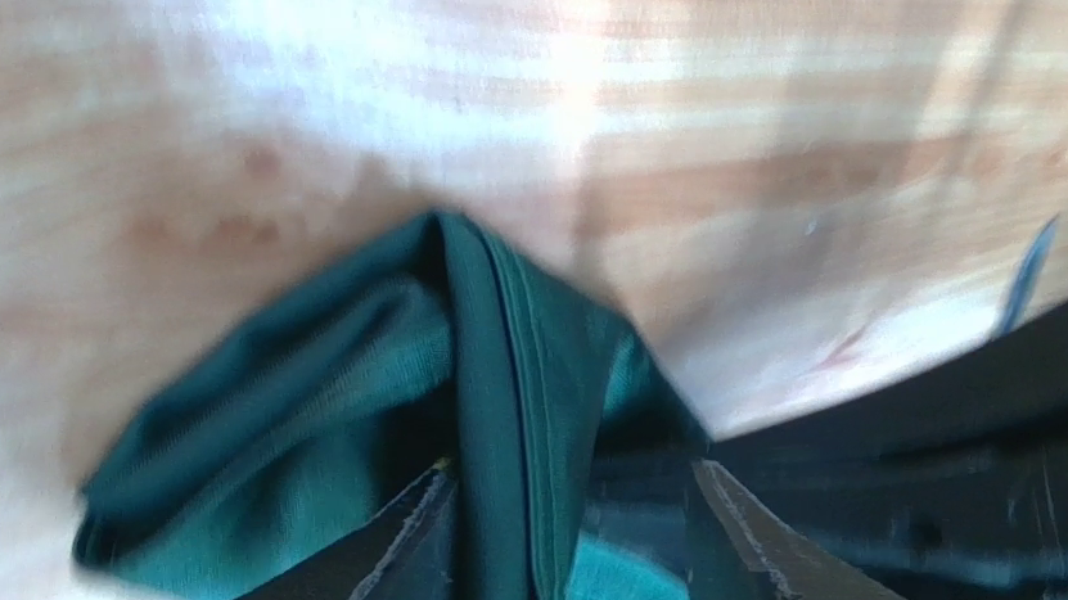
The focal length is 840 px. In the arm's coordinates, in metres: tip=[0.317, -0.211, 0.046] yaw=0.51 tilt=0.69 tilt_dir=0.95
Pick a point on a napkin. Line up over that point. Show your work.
Napkin: pixel (310, 406)
Going straight down, the gripper lands at: (575, 477)
Error right in the picture ~ -0.039 m
Error up in the picture ~ 0.021 m
Picture right, in the arm's axes = (cos(yaw), sin(yaw)) = (cos(0.51), sin(0.51)) = (0.873, 0.488)
Picture up, in the arm's axes = (-sin(yaw), cos(yaw)) = (-0.488, 0.873)
Move = error right * picture right + error up * picture up = -0.039 * (0.873, 0.488) + 0.021 * (-0.488, 0.873) = (-0.044, -0.001) m
New position = tip + move = (0.317, -0.211) + (-0.044, -0.001) = (0.273, -0.212) m
Length of the move = sqrt((-0.044)**2 + (-0.001)**2) = 0.044 m
Lined up already (within 0.02 m)? 0.044 >= 0.02, so no
